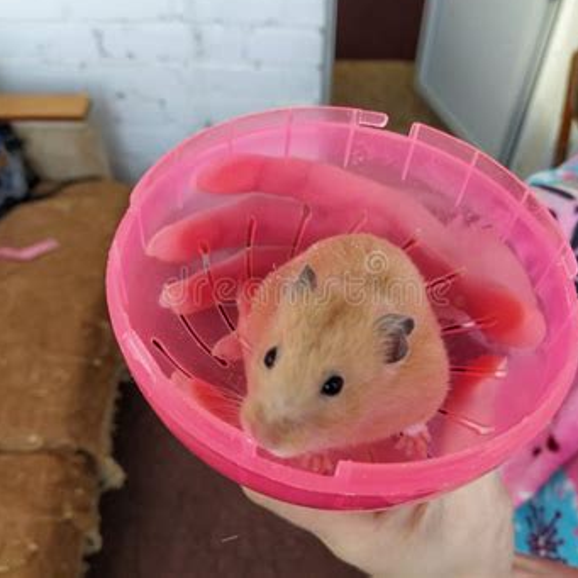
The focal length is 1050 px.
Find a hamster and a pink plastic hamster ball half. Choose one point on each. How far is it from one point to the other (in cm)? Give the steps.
Hamster: at (341, 350), depth ≈ 37.2 cm
Pink plastic hamster ball half: at (412, 175), depth ≈ 42.3 cm
Offset in the image plane ≈ 7.4 cm
Depth offset = 42.3 - 37.2 = 5.1 cm
Total distance = sqrt(offset in the image plane^2 + depth offset^2) = sqrt(7.4^2 + 5.1^2) = 9.0 cm
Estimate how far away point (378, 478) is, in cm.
32.8
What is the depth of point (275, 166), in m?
0.418
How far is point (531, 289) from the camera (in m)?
0.408
